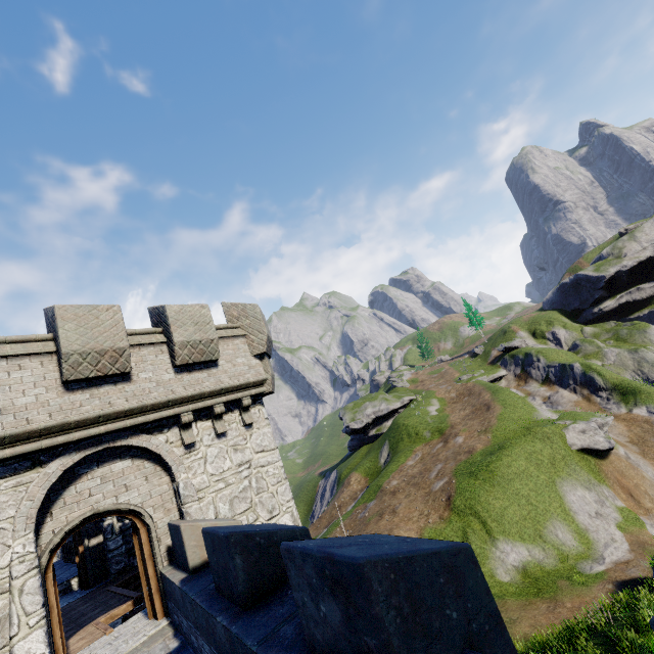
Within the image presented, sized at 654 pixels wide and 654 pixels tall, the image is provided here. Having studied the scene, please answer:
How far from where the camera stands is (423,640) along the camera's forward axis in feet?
7.88

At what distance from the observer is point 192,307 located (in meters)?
10.0

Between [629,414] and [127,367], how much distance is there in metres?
43.2

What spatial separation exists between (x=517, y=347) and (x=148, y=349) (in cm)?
5979

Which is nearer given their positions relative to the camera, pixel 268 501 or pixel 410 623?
pixel 410 623

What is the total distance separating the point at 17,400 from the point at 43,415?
56cm

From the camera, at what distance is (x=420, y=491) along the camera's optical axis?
30.5 metres

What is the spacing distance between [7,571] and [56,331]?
4.69 metres

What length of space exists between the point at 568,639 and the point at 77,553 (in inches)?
801

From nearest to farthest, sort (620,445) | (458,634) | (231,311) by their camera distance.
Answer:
1. (458,634)
2. (231,311)
3. (620,445)

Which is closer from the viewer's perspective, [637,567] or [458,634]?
[458,634]

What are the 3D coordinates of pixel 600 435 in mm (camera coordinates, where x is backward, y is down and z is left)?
(-26906, 8955, -22492)

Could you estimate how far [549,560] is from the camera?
858 inches

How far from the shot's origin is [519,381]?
4934 cm

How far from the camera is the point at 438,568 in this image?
2.72m

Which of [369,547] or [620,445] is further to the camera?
[620,445]

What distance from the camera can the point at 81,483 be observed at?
7.64 metres

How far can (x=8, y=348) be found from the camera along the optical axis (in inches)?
278

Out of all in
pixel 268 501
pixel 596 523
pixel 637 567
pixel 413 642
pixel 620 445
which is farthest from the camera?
pixel 620 445

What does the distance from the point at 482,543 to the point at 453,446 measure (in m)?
12.2

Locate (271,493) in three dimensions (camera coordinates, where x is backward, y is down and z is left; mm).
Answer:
(-10312, 5237, 1756)

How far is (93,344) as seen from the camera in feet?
25.5

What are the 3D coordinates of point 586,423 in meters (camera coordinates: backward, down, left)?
(-27.55, 8.13, -21.82)
